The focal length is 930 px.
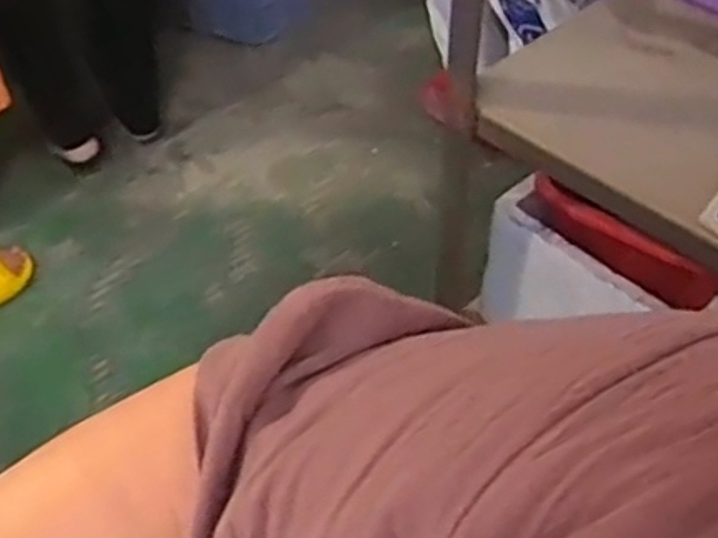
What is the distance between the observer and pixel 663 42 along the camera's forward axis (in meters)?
1.01

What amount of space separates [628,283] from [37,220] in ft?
3.76

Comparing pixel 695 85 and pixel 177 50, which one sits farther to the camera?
pixel 177 50

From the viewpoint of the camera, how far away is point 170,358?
147.3 cm

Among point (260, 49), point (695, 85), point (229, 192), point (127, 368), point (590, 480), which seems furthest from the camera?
point (260, 49)

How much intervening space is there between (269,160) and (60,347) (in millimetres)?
554

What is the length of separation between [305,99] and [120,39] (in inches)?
17.48

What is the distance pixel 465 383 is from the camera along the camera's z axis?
0.23 m

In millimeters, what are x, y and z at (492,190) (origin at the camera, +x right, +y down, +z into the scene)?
(156, -91, 1074)

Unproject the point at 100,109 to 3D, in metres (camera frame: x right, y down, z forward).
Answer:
(-0.464, -0.288, 1.699)

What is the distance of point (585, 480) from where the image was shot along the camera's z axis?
7.02 inches

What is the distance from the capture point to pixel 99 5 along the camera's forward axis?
5.218 feet

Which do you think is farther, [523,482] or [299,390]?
[299,390]

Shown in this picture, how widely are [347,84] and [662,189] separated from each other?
1186 mm

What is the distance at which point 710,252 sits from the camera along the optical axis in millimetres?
823

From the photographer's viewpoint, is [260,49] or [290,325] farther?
[260,49]

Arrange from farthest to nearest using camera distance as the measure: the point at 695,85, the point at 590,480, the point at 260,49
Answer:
the point at 260,49
the point at 695,85
the point at 590,480

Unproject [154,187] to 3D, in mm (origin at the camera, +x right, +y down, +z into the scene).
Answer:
(-373, -149, 1716)

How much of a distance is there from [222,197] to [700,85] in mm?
945

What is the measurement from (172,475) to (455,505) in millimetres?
133

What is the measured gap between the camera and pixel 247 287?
155.7 cm

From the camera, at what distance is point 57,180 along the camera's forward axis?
169.8 cm

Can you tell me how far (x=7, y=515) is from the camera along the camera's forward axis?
264 mm
